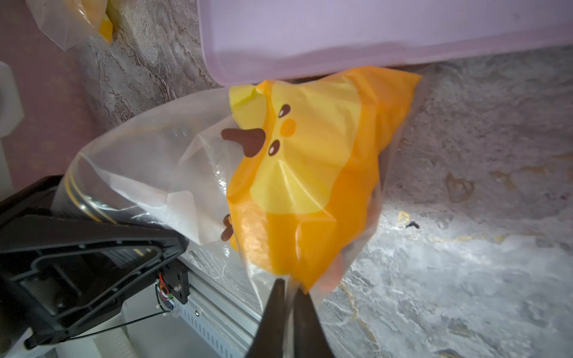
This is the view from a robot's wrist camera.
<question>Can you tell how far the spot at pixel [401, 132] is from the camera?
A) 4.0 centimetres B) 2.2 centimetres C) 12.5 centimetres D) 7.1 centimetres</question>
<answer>C</answer>
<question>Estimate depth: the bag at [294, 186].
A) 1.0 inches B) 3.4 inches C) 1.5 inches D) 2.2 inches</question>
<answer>B</answer>
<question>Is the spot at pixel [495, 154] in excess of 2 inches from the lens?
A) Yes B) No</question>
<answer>A</answer>
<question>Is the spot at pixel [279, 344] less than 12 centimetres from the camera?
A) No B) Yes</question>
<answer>B</answer>
